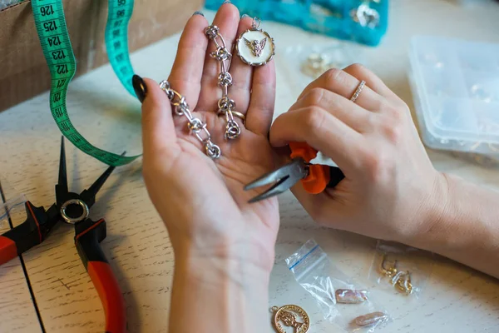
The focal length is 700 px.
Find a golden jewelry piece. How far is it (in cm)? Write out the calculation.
Location: (397, 276)
Opposite edges: (381, 260), (412, 292)
Apparent size = sqrt((412 - 381)**2 + (292 - 260)**2) = 45 px
Physical size ~ 3.0 cm
Depth = focal length * physical size / apparent size = 700 * 3.0 / 45 = 46.7 cm
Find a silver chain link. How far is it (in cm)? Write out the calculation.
Location: (224, 81)
Opposite edges: (215, 26), (234, 138)
Apparent size = sqrt((234 - 215)**2 + (138 - 26)**2) = 114 px
Physical size ~ 7.9 cm
Depth = focal length * physical size / apparent size = 700 * 7.9 / 114 = 48.5 cm
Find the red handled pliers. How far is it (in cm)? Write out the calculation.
Location: (298, 173)
Opposite edges: (244, 186), (338, 168)
Apparent size = sqrt((338 - 244)**2 + (186 - 168)**2) = 96 px
Physical size ~ 6.0 cm
Depth = focal length * physical size / apparent size = 700 * 6.0 / 96 = 43.8 cm
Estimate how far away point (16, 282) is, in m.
0.449
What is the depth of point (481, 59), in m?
0.607
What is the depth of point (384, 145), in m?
0.431
